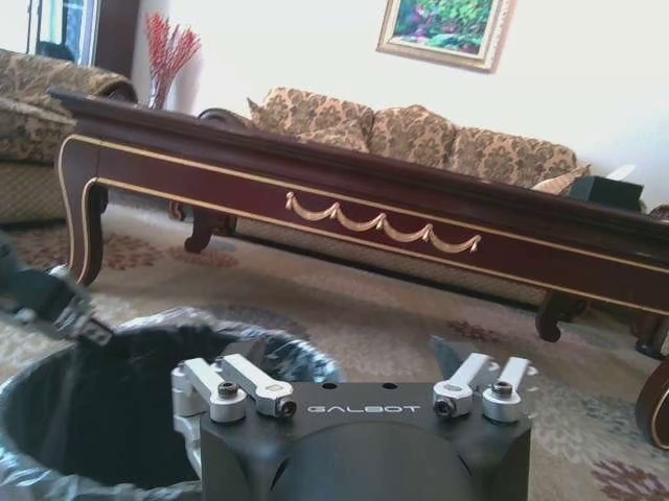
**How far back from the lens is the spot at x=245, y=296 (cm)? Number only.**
135.1

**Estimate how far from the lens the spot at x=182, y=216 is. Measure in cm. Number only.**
239.6

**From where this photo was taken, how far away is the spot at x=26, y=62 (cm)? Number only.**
166.4

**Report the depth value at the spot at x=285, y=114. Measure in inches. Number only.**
104.4

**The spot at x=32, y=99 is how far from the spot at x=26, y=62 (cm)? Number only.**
22.3

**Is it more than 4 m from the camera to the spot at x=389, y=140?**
no

